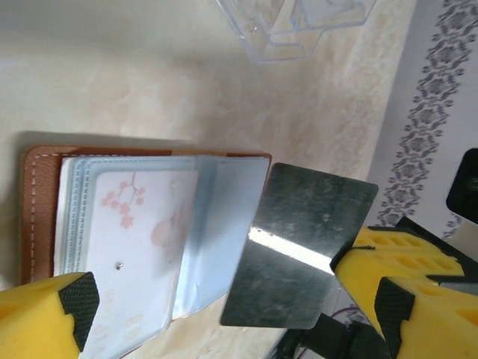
end effector tip to the brown leather-like bifold card holder at column 33, row 210 distance (inches): 2.7
